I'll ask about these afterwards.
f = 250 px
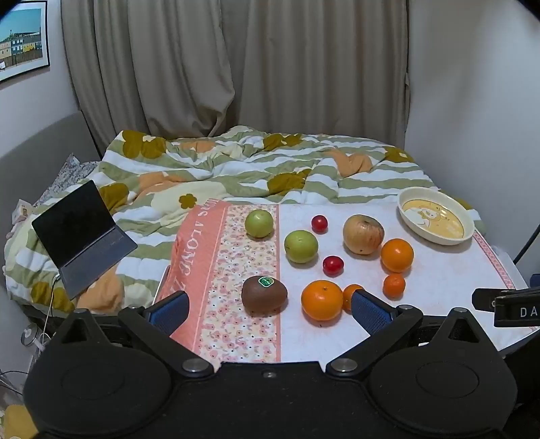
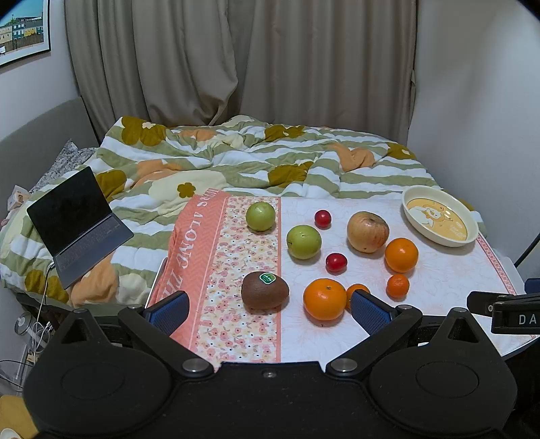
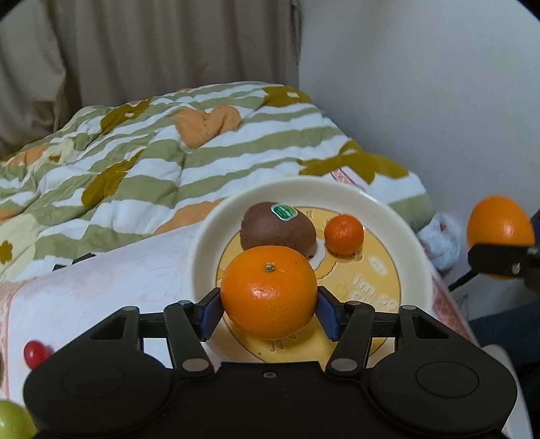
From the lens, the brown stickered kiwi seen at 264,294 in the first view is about 32.6 centimetres away.
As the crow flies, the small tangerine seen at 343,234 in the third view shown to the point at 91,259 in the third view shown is 27.3 centimetres.
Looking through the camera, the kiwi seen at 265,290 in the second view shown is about 31.4 centimetres away.
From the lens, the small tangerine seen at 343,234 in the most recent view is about 20.8 centimetres away.
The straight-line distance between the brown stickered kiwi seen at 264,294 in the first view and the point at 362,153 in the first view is 103.1 centimetres.
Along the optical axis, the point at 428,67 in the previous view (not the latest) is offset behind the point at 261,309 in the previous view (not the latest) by 63.5 centimetres.
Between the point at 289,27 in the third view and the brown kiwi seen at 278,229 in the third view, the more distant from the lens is the point at 289,27 in the third view.
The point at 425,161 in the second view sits 121.2 centimetres from the camera.
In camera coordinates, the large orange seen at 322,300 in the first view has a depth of 30.9 centimetres.
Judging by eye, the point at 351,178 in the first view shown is 101.7 centimetres from the camera.
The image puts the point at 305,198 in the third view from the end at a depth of 81.7 centimetres.
